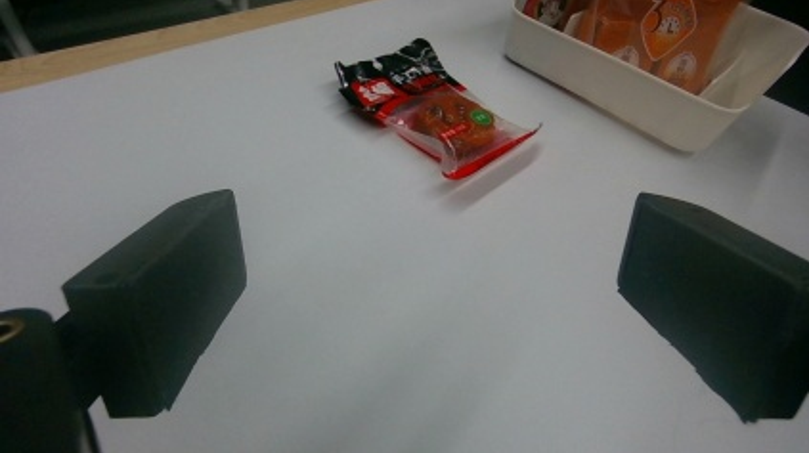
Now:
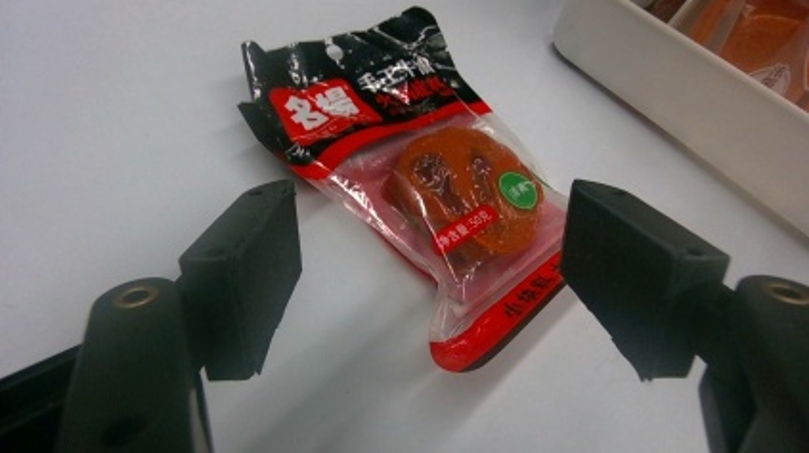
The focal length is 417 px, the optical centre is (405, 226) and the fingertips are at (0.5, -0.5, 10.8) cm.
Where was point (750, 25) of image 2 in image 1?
[607, 28]
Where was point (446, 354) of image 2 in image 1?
[449, 175]
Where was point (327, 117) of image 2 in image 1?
[379, 95]
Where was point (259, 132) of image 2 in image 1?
[350, 101]
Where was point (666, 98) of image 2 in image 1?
[572, 74]
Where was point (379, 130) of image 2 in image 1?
[406, 98]
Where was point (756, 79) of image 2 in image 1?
[614, 56]
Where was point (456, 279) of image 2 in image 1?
[451, 150]
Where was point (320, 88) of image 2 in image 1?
[373, 83]
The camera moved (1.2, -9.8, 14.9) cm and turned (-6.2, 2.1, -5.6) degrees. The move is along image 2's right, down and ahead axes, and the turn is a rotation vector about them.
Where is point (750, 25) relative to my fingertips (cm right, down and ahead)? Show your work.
Same point in image 1: (607, 28)
Lens distortion: small
With the camera's turn undone = (607, 28) rotated by (6.2, -2.1, 5.6) degrees = (620, -5)
Disparity in x = 620 − 750 = -130 px
Pixels from centre = 620 − 405 = 215 px
Depth = (focal length × move right − pixels from centre × move ahead) ÷ disparity = (417 × 1.2 − 215 × 14.9) ÷ (-130) = (500.4 − 3203.5) ÷ (-130) = -2703.1 ÷ (-130) = 20.8 cm
Right of the camera ≈ 17.4 cm
Down from the camera ≈ -10.1 cm
From the fingertips = (right, down, depth) − fingertips = (17.4, -10.1, 20.8) − (0.5, -0.5, 10.8) = (16.9, -9.6, 10.0) cm
Is that point where the fingertips would close? no
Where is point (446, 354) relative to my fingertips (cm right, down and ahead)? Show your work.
Same point in image 1: (449, 175)
Lens distortion: small
With the camera's turn undone = (449, 175) rotated by (6.2, -2.1, 5.6) degrees = (441, 133)
Disparity in y = 133 − 354 = -221 px
Pixels from centre = 133 − 226 = -93 px
Depth = (focal length × move down − pixels from centre × move ahead) ÷ disparity = (417 × (-9.8) − (-93) × 14.9) ÷ (-221) = (-4086.6 − (-1385.7)) ÷ (-221) = -2700.9 ÷ (-221) = 12.2 cm
Right of the camera = (x − centre x) × depth ÷ focal length = (446 − 405) × 12.2 ÷ 417 = 1.2 cm
Down from the camera = (y − centre y) × depth ÷ focal length = (354 − 226) × 12.2 ÷ 417 = 3.7 cm
From the fingertips = (right, down, depth) − fingertips = (1.2, 3.7, 12.2) − (0.5, -0.5, 10.8) = (0.7, 4.2, 1.4) cm
Is that point where the fingertips would close? no
